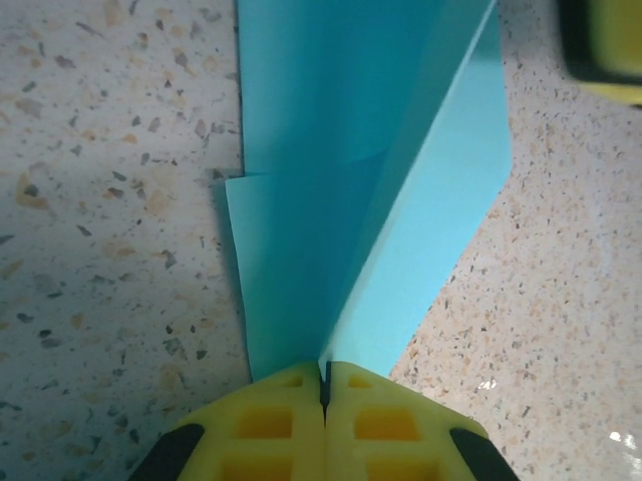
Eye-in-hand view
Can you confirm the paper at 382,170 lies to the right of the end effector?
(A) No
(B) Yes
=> B
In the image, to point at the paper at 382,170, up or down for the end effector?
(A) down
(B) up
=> B
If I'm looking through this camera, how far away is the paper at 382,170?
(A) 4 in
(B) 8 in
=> A
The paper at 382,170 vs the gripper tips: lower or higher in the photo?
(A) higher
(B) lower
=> A
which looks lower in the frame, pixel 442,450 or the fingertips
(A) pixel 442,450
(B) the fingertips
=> A
